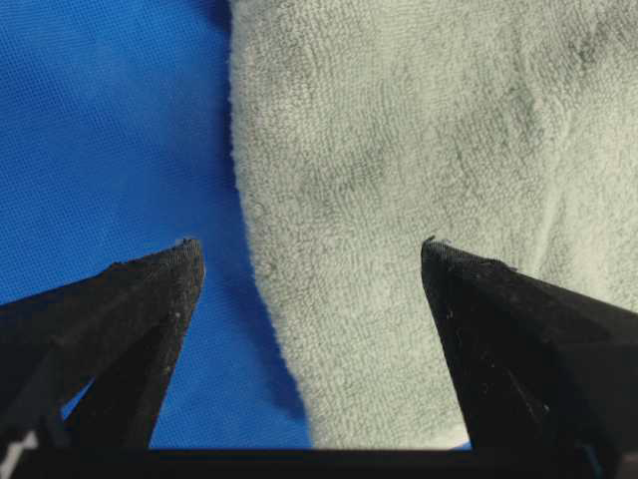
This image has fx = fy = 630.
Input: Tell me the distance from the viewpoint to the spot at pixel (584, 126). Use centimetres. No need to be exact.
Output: 22 centimetres
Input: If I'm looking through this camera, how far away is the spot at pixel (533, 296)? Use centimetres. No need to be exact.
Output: 12 centimetres
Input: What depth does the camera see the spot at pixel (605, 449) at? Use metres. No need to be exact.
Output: 0.08 metres
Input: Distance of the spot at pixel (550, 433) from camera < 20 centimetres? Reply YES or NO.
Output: YES
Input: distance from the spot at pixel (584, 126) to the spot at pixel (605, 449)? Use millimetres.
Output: 163 millimetres
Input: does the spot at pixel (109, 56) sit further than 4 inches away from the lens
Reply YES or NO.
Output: YES
